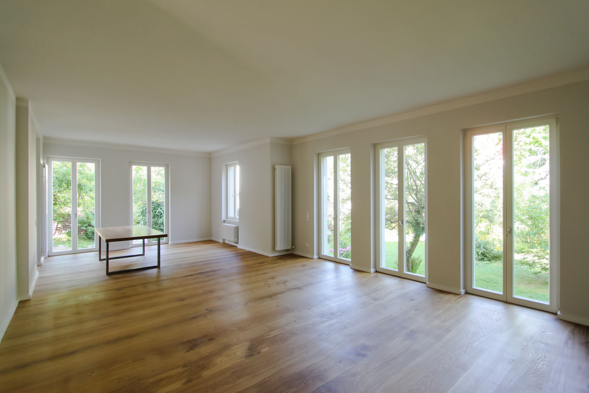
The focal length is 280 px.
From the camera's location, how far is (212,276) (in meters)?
4.62

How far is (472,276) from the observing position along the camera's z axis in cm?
372

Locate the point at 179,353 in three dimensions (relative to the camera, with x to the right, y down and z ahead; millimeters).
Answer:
(-952, 1301, 2348)

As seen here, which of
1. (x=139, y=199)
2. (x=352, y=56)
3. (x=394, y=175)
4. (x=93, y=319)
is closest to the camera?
(x=352, y=56)

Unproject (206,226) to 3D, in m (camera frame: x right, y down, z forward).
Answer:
(-2.59, 0.87, 8.34)

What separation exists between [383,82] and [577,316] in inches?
122

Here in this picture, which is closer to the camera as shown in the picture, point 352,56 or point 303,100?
point 352,56

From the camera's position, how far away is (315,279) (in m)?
4.41

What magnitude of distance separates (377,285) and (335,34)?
3293 millimetres

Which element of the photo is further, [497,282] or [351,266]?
[351,266]

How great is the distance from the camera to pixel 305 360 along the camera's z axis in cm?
224

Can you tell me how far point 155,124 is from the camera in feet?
16.3

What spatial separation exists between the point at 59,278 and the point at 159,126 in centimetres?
290

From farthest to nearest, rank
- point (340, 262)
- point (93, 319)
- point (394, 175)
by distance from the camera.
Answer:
1. point (340, 262)
2. point (394, 175)
3. point (93, 319)

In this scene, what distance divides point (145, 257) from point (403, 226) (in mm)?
5183

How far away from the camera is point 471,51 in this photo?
8.01 ft

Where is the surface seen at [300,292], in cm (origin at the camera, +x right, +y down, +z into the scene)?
(8, 129, 381)

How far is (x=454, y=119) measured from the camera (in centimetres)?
376

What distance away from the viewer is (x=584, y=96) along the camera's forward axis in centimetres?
282

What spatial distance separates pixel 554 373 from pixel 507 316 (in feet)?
3.38

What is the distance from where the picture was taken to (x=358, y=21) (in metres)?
2.01

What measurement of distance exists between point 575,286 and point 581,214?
0.73 metres

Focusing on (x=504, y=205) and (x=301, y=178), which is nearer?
(x=504, y=205)
